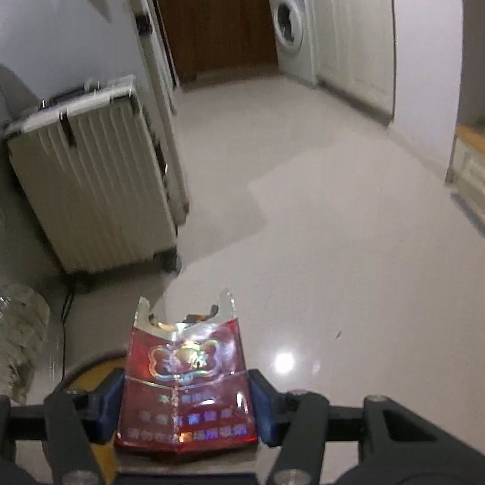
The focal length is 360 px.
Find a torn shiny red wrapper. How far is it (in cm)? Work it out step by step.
Location: (185, 383)
Endpoints: (125, 379), (246, 370)
Apparent size = sqrt((246 - 125)^2 + (379 - 370)^2) = 121 px
Physical size ≈ 4.4 cm
Depth = focal length * physical size / apparent size = 360 * 4.4 / 121 = 13.1 cm
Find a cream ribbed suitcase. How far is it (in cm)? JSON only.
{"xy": [94, 189], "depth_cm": 86.6}
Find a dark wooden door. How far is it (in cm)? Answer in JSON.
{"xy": [220, 24], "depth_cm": 237.9}
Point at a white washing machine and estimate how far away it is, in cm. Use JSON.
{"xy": [293, 34], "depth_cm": 199.1}
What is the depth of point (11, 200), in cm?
79.7
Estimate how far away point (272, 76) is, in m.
2.500
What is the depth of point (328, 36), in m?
1.647
